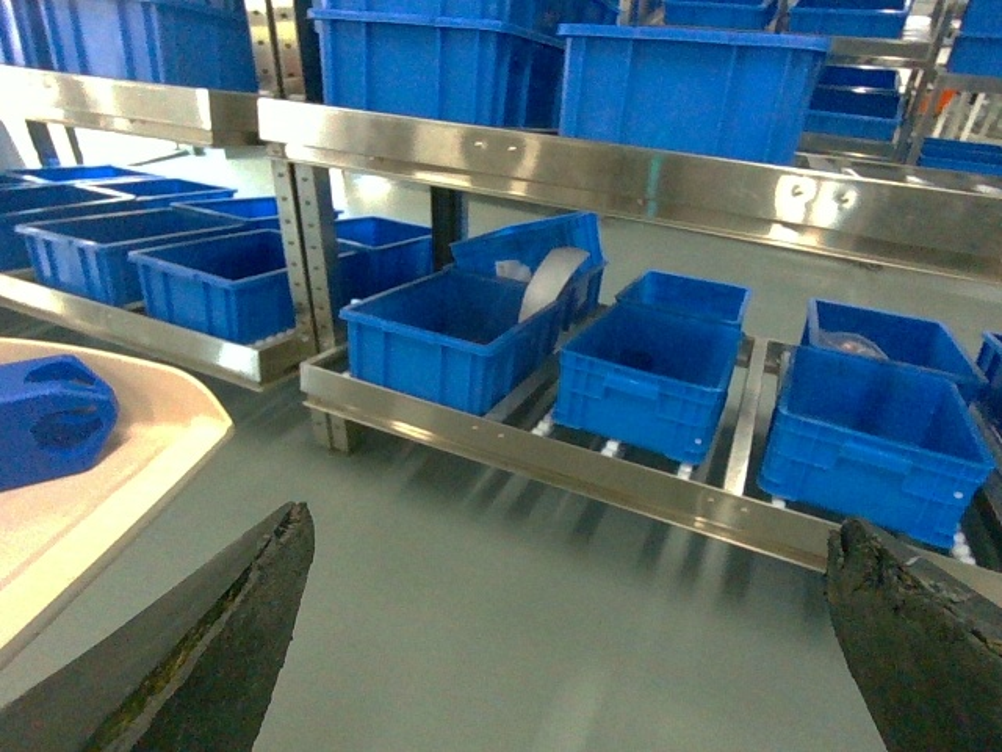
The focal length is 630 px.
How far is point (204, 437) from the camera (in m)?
0.326
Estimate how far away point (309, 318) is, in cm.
150.6
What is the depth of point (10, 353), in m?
0.317
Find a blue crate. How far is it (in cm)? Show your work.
Location: (728, 93)
Endpoints: (565, 78), (807, 101)
Size in the image = √((807 - 565)² + (101 - 78)²) = 243 px
Physical size ≈ 32.6 cm
Distance = focal length × physical size / size in the image = 630 × 32.6 / 243 = 84.5 cm
